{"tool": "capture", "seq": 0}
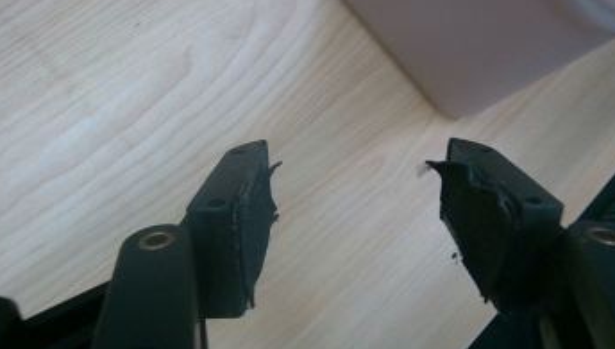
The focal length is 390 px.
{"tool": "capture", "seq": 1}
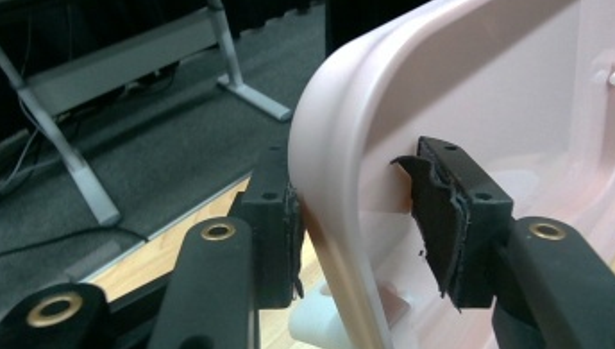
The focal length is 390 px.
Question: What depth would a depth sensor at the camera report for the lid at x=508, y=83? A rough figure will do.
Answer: 0.17 m

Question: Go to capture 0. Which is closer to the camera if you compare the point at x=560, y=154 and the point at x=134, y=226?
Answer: the point at x=134, y=226

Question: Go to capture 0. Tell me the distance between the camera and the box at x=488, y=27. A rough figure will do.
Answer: 0.19 m

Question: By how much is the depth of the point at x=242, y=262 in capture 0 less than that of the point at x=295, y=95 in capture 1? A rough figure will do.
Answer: 1.73 m

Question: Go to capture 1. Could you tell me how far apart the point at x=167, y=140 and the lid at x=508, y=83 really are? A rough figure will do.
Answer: 1.65 m

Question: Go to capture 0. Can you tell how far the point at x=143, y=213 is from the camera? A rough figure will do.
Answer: 0.23 m

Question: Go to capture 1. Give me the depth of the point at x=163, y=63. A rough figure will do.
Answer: 1.62 m

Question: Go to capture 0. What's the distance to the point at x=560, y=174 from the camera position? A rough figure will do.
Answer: 0.27 m

